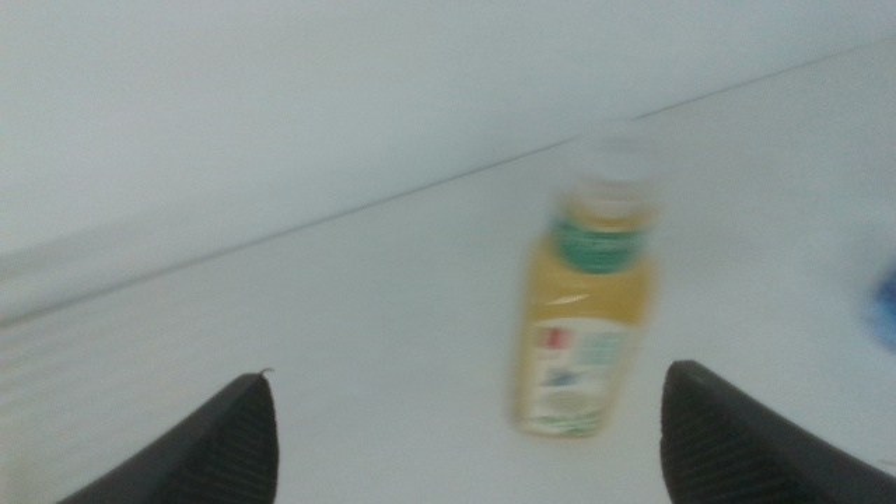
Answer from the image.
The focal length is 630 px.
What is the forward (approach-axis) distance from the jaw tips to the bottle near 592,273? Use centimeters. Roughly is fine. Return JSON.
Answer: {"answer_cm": 15}
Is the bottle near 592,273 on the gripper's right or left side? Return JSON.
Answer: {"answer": "right"}
